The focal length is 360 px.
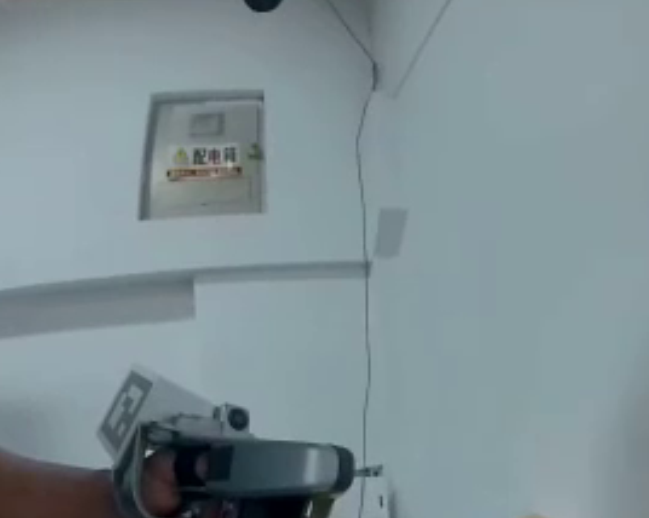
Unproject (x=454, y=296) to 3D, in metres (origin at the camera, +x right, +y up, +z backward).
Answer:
(0.363, -0.097, -0.989)

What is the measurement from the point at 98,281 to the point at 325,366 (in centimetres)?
98.1

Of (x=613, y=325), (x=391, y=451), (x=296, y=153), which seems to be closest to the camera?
(x=613, y=325)

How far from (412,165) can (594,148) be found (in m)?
0.748

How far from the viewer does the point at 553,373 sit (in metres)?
0.608

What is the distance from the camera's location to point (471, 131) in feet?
3.025

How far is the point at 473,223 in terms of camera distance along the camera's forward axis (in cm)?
91.1

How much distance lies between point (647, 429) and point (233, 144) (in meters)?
1.652

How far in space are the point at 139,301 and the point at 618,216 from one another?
1.645 meters

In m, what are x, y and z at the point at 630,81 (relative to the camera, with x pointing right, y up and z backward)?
(0.464, 0.317, -0.462)

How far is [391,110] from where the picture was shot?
4.816ft

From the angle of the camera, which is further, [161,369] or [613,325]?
[161,369]

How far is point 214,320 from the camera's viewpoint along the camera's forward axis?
4.578 feet

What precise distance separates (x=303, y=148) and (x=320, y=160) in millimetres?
89

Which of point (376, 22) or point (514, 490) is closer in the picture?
point (514, 490)

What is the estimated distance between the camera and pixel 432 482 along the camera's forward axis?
103.2cm

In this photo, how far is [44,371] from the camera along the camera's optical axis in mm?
1404

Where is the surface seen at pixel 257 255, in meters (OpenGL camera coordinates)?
(-0.255, 0.017, -1.436)

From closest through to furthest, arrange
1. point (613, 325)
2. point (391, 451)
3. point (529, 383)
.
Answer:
point (613, 325) → point (529, 383) → point (391, 451)

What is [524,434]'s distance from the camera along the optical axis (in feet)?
2.197

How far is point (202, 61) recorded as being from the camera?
65.33 inches

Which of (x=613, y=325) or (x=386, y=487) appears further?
(x=386, y=487)

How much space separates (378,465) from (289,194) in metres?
1.159
